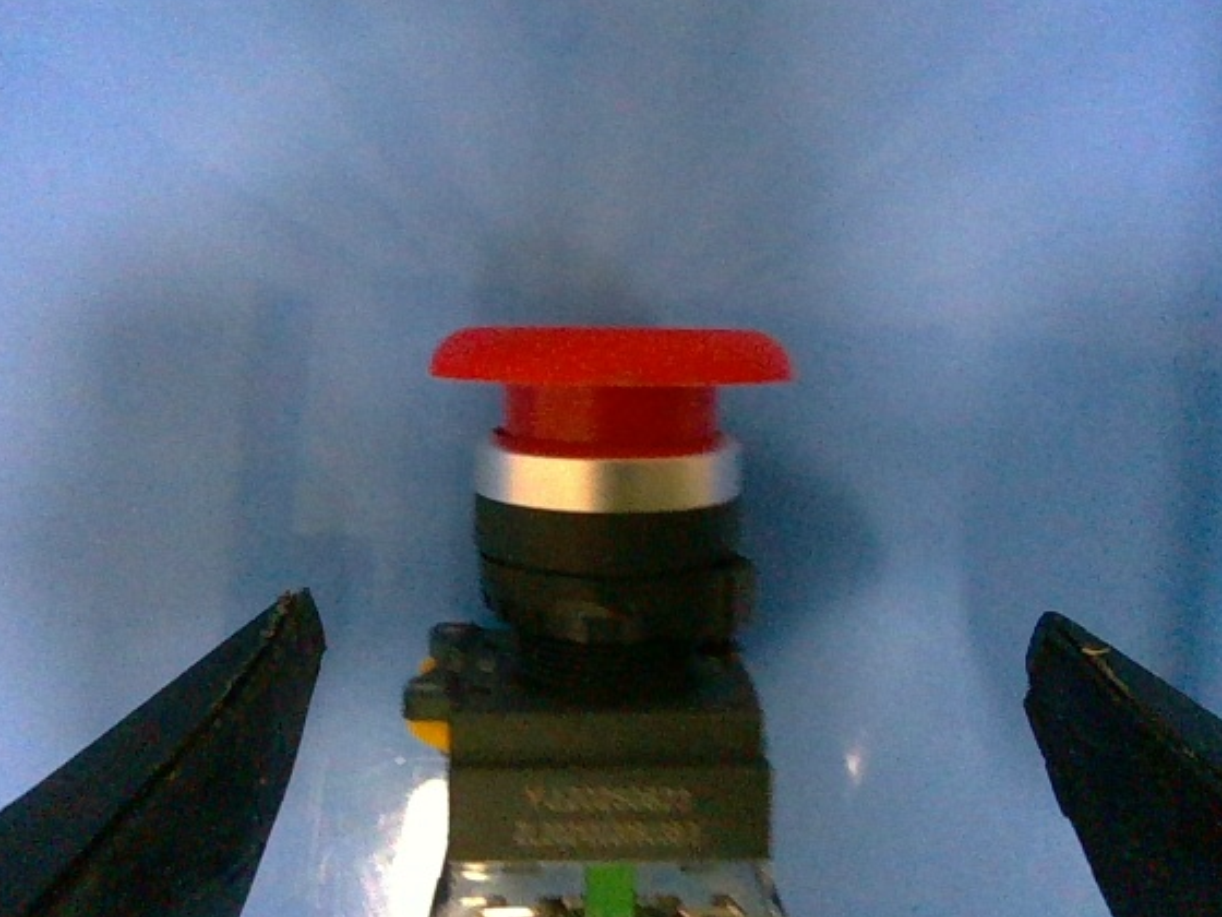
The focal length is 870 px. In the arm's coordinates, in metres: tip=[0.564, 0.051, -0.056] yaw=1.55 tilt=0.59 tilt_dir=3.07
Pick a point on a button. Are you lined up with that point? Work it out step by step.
Button: pixel (609, 608)
Where the gripper would land: (656, 604)
Error right in the image ≈ -0.006 m
Error up in the image ≈ 0.001 m
Image right, in the arm's axes = (cos(yaw), sin(yaw)) = (cos(1.55), sin(1.55)) = (0.021, 1.000)
Image up, in the arm's axes = (-sin(yaw), cos(yaw)) = (-1.000, 0.021)
Move = error right × image right + error up × image up = -0.006 × (0.021, 1.000) + 0.001 × (-1.000, 0.021) = (-0.001, -0.006) m
Target = tip + move = (0.564, 0.051) + (-0.001, -0.006) = (0.563, 0.045) m
Length of the move = √((-0.001)² + (-0.006)²) = 0.006 m
Lined up (within 0.02 m)? 0.006 < 0.02, so yes
